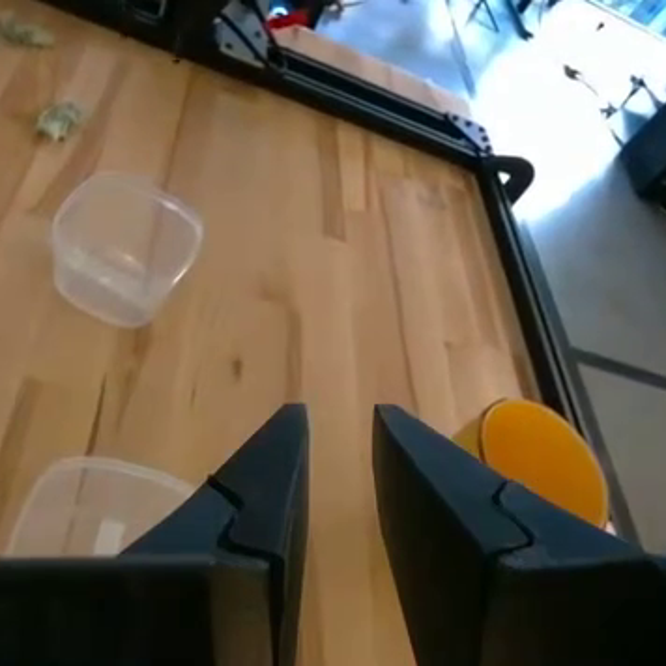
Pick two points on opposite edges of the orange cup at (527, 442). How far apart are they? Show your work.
Real size ≈ 8.5 cm
Edges: (479, 416), (607, 487)
Apparent size = sqrt((607 - 479)^2 + (487 - 416)^2) = 146 px
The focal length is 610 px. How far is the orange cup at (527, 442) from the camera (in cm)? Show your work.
Distance = focal length * real size / apparent size = 610 * 8.5 / 146 = 35.5 cm
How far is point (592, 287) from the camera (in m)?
2.454
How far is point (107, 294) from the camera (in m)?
0.374
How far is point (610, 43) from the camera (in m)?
4.144
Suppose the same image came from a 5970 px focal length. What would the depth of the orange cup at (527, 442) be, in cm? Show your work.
Distance = focal length * real size / apparent size = 5970 * 8.5 / 146 = 347.6 cm
